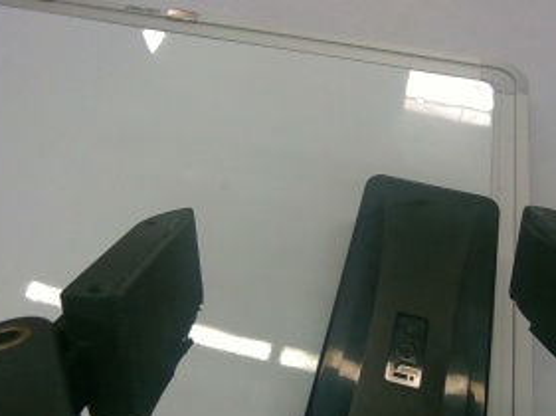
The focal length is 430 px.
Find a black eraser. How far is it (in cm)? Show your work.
Location: (412, 317)
Endpoints: (330, 324), (492, 336)
Size in the image = √((492 - 330)² + (336 - 324)²) = 162 px
Real size ≈ 5.0 cm
Distance from the camera = focal length · real size / size in the image = 430 · 5.0 / 162 = 13.3 cm
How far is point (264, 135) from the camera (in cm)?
21.5
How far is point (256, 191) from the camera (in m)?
0.198
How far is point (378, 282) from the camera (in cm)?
14.1
